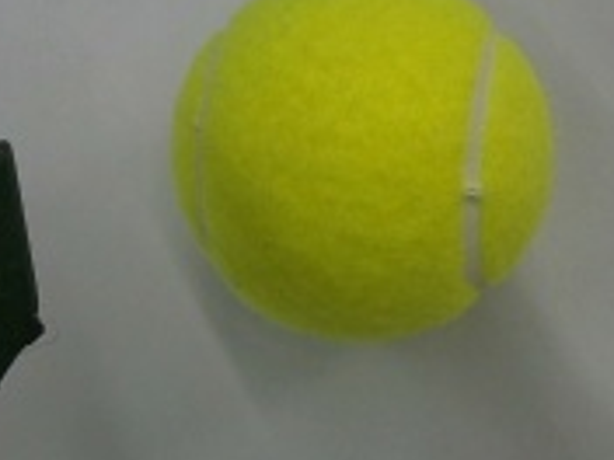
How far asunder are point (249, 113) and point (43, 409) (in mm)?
89

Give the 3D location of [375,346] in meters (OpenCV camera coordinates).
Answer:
(0.015, 0.025, 0.163)

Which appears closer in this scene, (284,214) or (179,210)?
(284,214)

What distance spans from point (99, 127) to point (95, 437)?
2.77 inches

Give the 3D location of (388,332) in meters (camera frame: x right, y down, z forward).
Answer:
(0.014, 0.017, 0.124)

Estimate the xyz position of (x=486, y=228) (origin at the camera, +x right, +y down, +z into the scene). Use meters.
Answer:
(0.027, 0.000, 0.114)

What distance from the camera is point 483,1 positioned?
18.2cm

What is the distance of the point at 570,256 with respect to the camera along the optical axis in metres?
0.16

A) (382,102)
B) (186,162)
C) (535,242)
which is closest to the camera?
(382,102)

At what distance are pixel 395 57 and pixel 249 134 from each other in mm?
25

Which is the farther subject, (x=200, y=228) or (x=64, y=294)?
(x=64, y=294)

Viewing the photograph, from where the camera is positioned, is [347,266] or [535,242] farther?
[535,242]

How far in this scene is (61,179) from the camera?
0.18m

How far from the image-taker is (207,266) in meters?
0.17

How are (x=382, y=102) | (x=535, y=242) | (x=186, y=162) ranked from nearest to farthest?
(x=382, y=102) → (x=186, y=162) → (x=535, y=242)

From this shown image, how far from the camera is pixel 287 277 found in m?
0.12

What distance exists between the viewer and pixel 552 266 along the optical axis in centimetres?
16.4

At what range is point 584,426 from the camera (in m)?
0.15

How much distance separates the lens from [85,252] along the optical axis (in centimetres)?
17.4

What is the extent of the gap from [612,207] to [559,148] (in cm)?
1.8

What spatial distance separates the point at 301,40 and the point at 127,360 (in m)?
0.09

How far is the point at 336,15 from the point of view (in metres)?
0.11

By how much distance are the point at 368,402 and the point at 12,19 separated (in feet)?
0.42
